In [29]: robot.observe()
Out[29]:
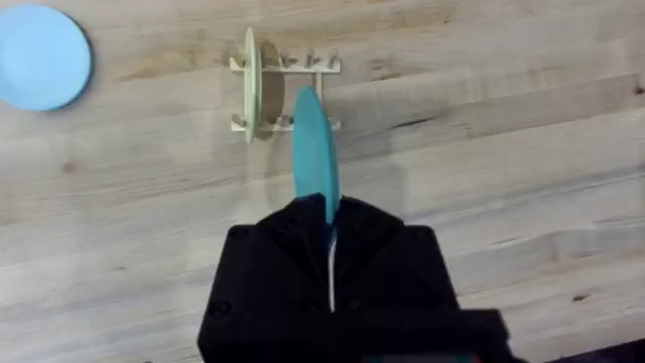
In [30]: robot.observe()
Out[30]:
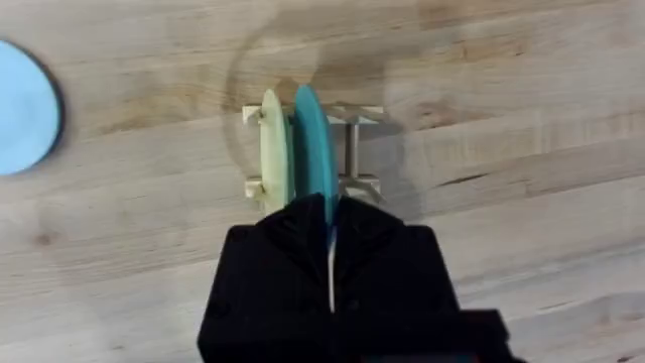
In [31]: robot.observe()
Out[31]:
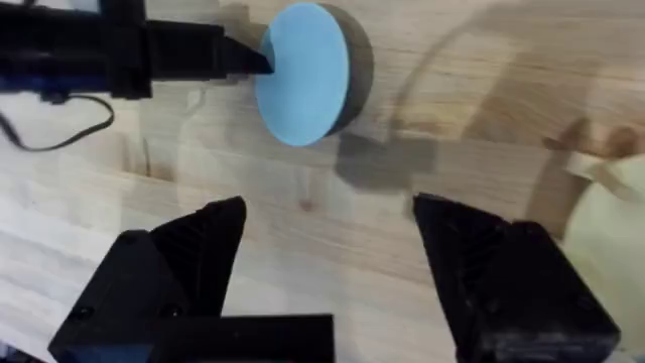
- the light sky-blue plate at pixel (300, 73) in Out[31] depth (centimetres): 31.3
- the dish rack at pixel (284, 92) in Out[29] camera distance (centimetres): 43.7
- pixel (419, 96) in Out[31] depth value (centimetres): 29.7
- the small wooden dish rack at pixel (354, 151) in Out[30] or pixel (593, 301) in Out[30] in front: small wooden dish rack at pixel (354, 151) in Out[30]
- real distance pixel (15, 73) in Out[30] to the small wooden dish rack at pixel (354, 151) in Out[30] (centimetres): 29.1
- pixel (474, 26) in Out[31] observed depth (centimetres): 27.3
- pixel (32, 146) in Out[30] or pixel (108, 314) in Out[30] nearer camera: pixel (32, 146) in Out[30]
